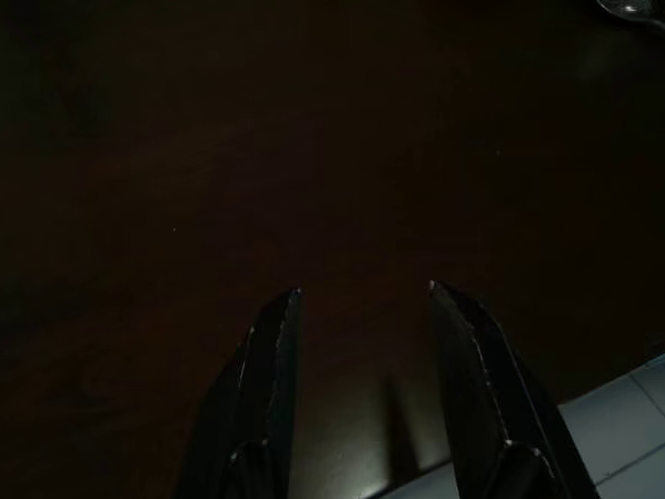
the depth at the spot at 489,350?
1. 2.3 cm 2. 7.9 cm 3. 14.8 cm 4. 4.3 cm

2. 7.9 cm

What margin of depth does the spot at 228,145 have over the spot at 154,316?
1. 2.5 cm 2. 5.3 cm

2. 5.3 cm

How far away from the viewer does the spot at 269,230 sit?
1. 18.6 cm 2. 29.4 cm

1. 18.6 cm

